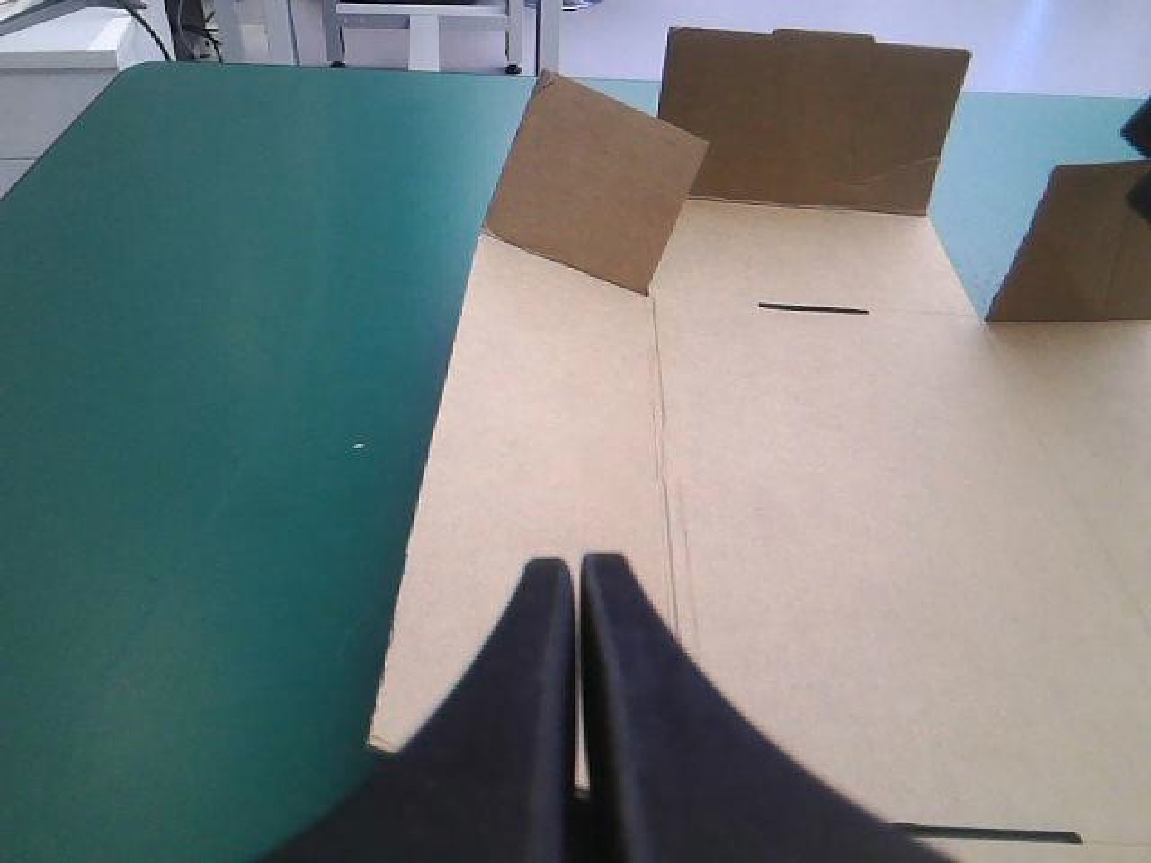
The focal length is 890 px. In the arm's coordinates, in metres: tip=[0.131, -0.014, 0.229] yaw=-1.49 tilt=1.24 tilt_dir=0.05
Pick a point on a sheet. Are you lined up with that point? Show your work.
Sheet: at (810, 486)
Where the gripper would land, going straight down: below the picture
Error right in the picture ≈ 0.120 m
Error up in the picture ≈ 0.194 m
Picture right, in the arm's axes = (cos(yaw), sin(yaw)) = (cos(-1.49), sin(-1.49)) = (0.081, -0.997)
Picture up, in the arm's axes = (-sin(yaw), cos(yaw)) = (0.997, 0.081)
Move = error right × picture right + error up × picture up = 0.120 × (0.081, -0.997) + 0.194 × (0.997, 0.081) = (0.203, -0.104) m
New position = tip + move = (0.131, -0.014) + (0.203, -0.104) = (0.334, -0.118) m
Length of the move = √(0.203² + (-0.104)²) = 0.228 m
Lined up (within 0.02 m)? 0.228 ≥ 0.02, so no
